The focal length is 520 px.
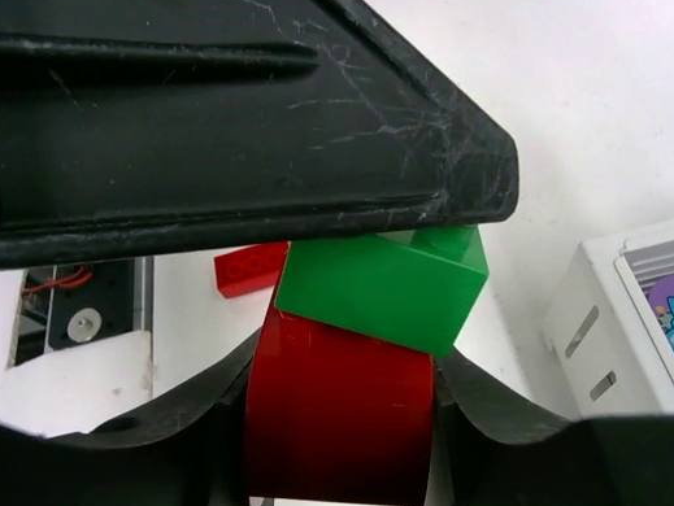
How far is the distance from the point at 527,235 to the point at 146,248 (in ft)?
1.260

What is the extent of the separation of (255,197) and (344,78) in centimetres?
2.0

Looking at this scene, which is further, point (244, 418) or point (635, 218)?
point (635, 218)

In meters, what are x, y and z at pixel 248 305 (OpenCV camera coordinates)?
(-0.071, 0.043, 0.424)

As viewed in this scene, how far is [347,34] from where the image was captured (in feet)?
0.230

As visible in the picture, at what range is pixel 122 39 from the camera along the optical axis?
0.211 ft

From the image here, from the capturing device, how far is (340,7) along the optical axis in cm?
6.8

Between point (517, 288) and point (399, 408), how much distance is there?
0.321 m

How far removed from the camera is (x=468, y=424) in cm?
7.0

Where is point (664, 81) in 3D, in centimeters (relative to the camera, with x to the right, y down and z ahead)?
(30.2, -15.9, 45.3)

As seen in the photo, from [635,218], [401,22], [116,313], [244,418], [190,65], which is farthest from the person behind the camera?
[401,22]

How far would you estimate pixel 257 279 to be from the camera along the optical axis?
413 mm

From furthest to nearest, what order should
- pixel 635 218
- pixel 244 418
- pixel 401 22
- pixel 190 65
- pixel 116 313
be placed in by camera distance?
pixel 401 22 → pixel 116 313 → pixel 635 218 → pixel 244 418 → pixel 190 65

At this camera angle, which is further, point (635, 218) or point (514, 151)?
point (635, 218)

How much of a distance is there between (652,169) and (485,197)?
41.8cm

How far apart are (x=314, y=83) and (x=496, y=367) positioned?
0.329 m

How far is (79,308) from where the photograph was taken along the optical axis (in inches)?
17.71

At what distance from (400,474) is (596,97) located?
0.471m

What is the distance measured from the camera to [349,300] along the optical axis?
0.282 ft

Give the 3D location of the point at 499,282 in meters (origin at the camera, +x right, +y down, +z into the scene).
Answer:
(0.125, 0.023, 0.390)

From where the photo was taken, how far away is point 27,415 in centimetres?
41.3

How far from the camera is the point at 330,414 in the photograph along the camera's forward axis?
8.9 cm

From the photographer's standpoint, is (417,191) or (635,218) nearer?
(417,191)
